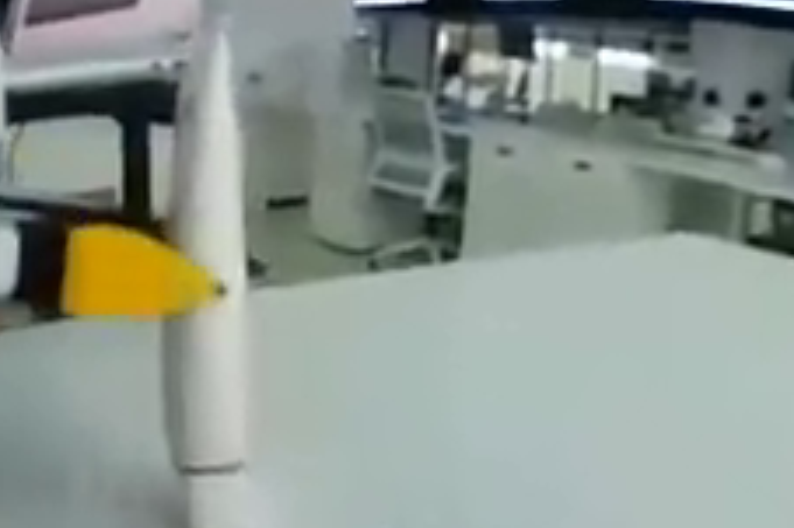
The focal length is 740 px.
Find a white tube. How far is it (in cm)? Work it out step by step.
Pixel: (208, 351)
Edges: (206, 47), (206, 473)
Apparent size = 473 - 47 = 426 px
Real size ≈ 13.9 cm
Distance from the camera = focal length × real size / apparent size = 740 × 13.9 / 426 = 24.1 cm
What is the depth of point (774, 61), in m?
3.931
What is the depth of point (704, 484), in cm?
31.2
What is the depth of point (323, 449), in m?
0.342
